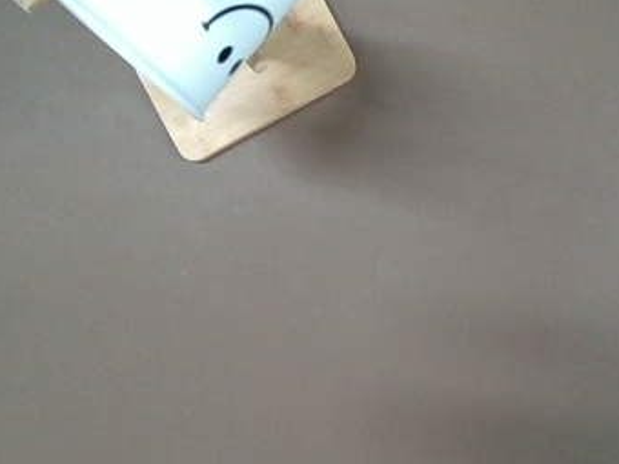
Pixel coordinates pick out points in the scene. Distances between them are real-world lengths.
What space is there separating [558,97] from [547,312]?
6.85 inches

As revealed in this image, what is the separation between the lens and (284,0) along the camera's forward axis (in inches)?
13.35

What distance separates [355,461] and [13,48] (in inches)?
17.70

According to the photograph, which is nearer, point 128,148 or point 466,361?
point 466,361

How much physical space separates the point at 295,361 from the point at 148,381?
0.128m

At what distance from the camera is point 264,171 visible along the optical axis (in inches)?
23.37

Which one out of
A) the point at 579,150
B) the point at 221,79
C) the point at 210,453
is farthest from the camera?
the point at 210,453

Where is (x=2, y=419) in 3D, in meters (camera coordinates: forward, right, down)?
(0.628, -0.266, 0.164)

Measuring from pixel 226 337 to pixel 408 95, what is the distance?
0.251 m

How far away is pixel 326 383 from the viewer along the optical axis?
58.8 cm

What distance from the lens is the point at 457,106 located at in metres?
0.571

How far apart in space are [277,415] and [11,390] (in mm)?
233

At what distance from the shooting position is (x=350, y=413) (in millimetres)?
585

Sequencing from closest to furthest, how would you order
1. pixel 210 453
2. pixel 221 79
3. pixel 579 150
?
pixel 221 79 → pixel 579 150 → pixel 210 453

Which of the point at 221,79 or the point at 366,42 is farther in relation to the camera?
the point at 366,42

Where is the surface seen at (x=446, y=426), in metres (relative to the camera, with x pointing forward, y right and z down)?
(0.574, 0.115, 0.163)

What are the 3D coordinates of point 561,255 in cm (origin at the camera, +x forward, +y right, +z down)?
(56.0, 20.6, 1.9)

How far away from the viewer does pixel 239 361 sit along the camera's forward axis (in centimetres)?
59.8

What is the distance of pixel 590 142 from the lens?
1.825 feet

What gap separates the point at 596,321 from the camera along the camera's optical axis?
1.824 feet

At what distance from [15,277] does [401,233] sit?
0.331 m

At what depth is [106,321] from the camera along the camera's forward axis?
0.614 m

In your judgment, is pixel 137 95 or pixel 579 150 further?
pixel 137 95
